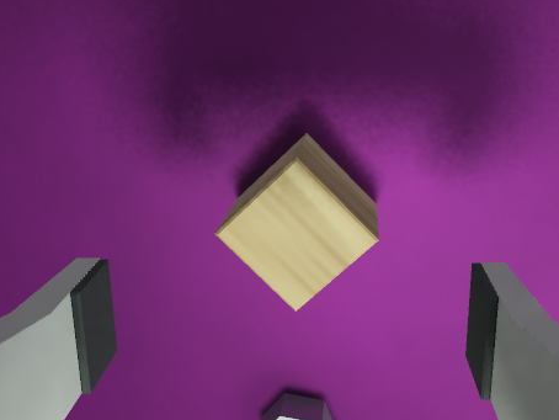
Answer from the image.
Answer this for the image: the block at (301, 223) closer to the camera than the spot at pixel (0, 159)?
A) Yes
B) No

A

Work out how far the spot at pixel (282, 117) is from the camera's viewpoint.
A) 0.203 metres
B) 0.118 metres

A

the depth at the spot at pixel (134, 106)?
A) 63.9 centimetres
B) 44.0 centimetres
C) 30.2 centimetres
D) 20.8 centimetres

D

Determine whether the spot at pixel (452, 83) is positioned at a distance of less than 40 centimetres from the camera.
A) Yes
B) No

A

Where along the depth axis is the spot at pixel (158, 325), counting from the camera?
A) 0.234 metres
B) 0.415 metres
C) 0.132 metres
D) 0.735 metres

A

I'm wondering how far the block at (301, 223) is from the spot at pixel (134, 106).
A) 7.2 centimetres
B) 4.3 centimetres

A

